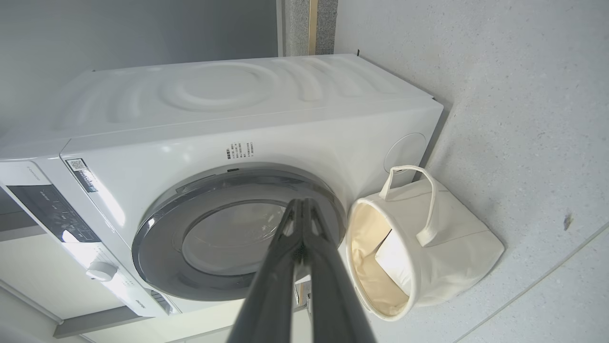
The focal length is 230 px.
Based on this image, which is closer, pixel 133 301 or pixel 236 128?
pixel 236 128

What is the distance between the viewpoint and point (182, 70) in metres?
0.668

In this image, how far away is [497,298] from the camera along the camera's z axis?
47.9 centimetres

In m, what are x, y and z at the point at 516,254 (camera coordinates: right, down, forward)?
(0.405, 0.122, 0.428)

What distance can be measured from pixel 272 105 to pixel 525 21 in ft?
1.488

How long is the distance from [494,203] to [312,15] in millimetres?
873

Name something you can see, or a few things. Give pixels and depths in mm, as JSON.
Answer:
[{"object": "door", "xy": [157, 248], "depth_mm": 473}]

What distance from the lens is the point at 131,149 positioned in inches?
14.46

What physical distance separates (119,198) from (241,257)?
35.9 cm

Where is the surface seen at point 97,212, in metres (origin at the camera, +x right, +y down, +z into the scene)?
(-0.380, 0.042, 0.424)

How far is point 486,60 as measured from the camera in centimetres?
42.4

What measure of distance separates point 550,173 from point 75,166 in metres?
0.756

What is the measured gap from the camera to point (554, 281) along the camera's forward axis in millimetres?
370

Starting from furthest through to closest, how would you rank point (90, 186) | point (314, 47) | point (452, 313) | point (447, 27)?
1. point (314, 47)
2. point (452, 313)
3. point (447, 27)
4. point (90, 186)

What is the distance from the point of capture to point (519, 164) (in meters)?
0.403

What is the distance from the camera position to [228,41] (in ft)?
3.759

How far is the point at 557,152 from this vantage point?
13.59 inches

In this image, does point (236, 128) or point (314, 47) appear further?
point (314, 47)
